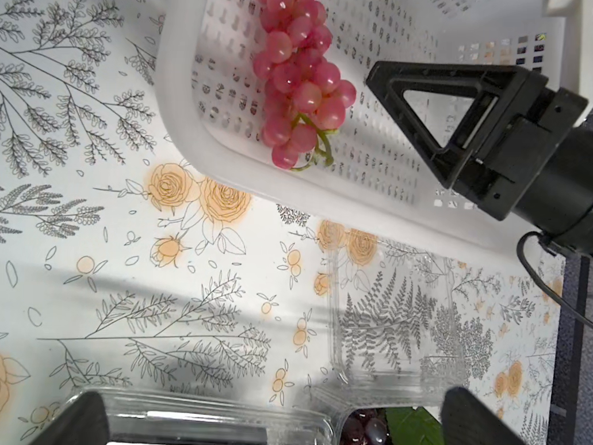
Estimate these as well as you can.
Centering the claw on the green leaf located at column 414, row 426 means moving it 123 mm right and 230 mm down.
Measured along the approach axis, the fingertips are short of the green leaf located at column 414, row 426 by 145 mm.
